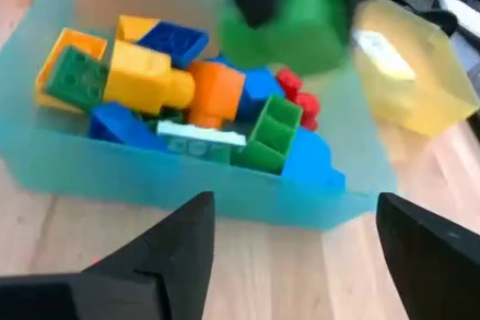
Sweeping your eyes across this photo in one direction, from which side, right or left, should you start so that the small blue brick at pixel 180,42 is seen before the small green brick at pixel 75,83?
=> right
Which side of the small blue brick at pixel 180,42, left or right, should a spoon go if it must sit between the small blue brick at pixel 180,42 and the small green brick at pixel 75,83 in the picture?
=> left
